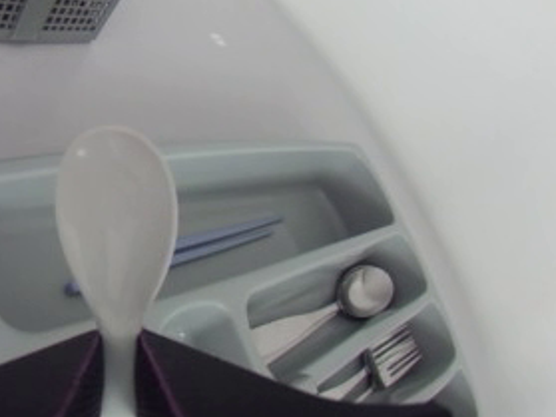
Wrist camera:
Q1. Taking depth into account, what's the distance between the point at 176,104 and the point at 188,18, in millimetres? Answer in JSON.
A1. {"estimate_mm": 169}

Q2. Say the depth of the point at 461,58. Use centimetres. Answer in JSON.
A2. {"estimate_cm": 60.8}

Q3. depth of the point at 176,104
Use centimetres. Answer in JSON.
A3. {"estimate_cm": 36.2}

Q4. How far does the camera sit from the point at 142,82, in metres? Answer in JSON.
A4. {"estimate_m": 0.347}

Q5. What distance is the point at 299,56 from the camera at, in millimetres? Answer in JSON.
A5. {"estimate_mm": 644}

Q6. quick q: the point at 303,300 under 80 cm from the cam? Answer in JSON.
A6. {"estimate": true}

